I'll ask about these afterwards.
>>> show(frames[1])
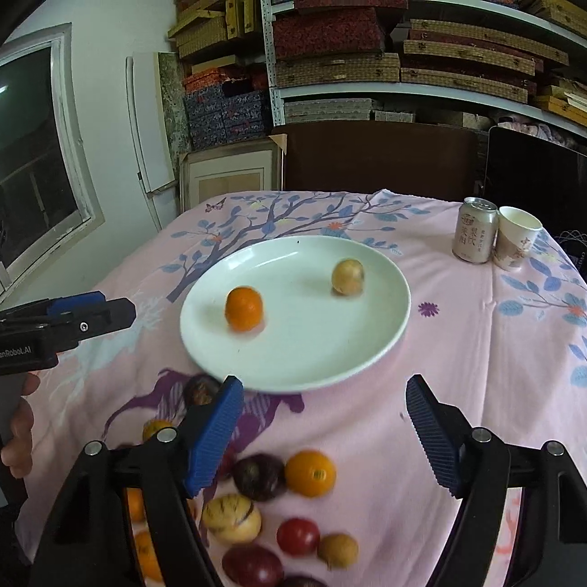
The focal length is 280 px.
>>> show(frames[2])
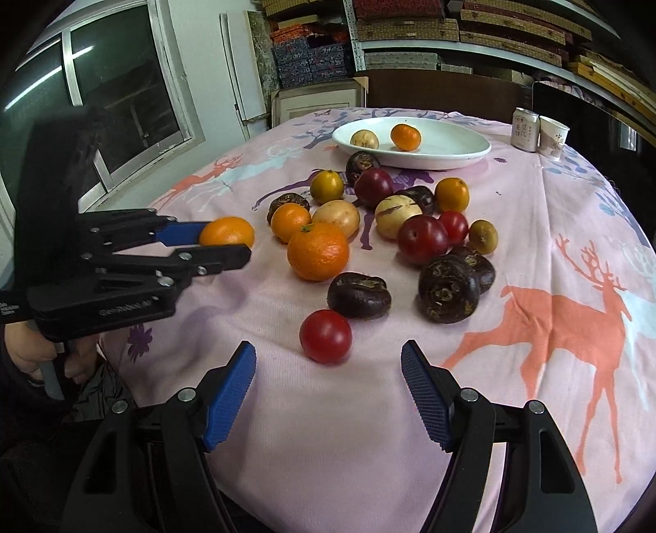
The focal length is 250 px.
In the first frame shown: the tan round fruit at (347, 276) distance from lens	0.324 m
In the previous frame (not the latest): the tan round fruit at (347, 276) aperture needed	0.039 m
